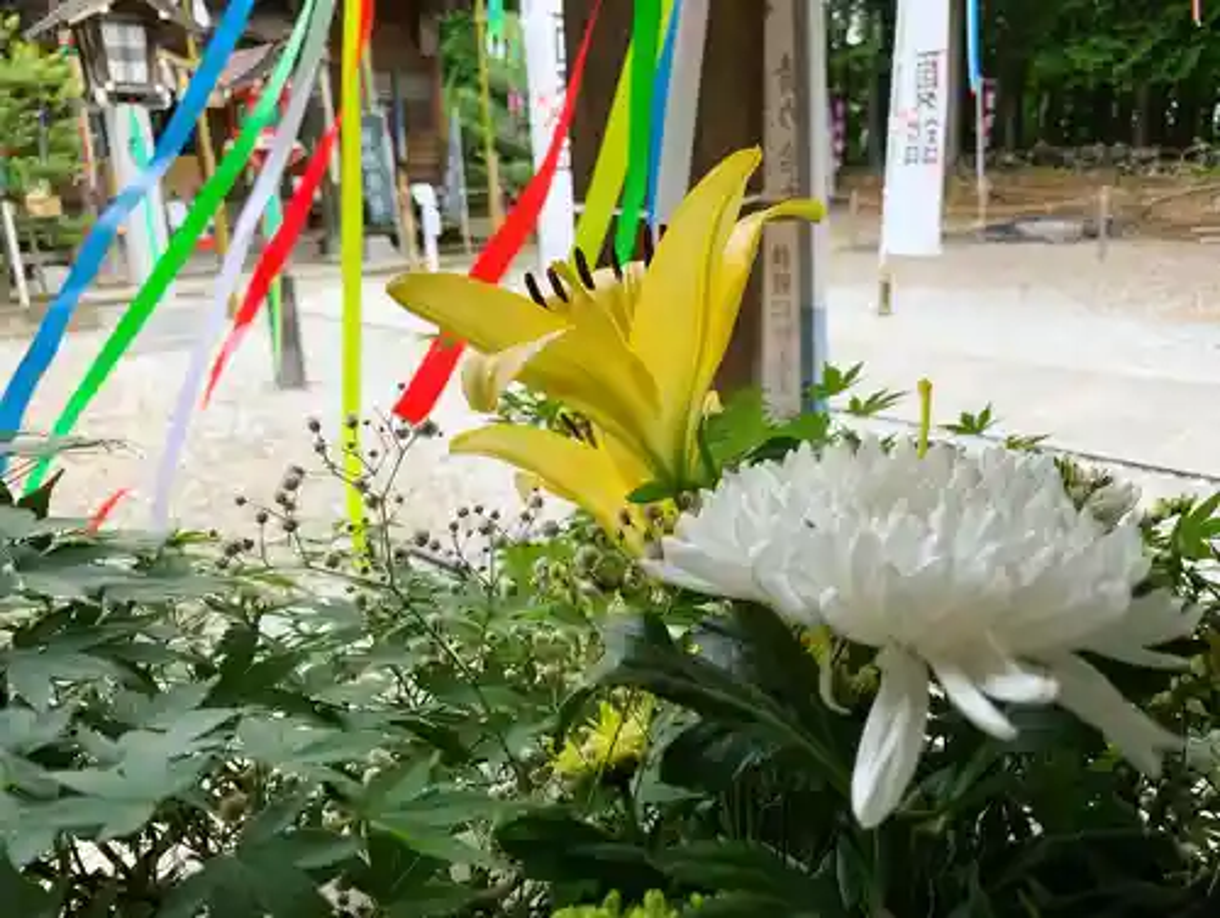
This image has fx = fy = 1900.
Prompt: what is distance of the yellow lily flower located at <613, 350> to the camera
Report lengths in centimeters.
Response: About 59.8 cm.

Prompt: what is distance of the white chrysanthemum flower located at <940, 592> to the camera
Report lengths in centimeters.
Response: About 49.7 cm.

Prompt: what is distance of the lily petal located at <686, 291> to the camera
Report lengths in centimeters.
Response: About 60.0 cm.

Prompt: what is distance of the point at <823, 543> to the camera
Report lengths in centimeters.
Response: About 50.4 cm.

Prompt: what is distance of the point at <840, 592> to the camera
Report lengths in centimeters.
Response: About 50.2 cm.

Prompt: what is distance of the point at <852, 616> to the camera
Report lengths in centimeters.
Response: About 50.3 cm.

